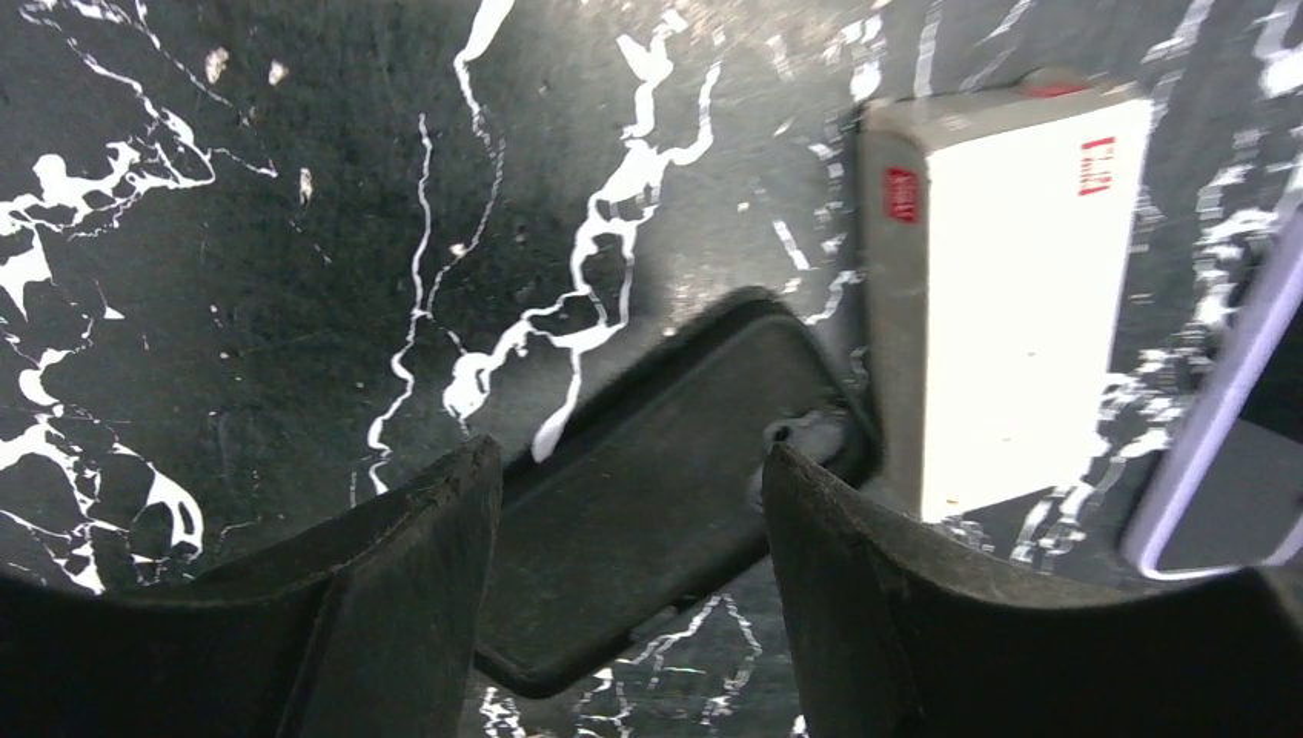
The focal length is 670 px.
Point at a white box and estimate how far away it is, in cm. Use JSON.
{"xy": [997, 168], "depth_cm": 14.9}
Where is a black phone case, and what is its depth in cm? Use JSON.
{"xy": [630, 531], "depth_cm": 21.7}
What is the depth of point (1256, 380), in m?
0.228
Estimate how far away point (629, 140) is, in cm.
16.3
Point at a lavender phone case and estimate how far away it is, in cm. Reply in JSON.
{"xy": [1200, 429], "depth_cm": 23.8}
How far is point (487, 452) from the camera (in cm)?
13.9
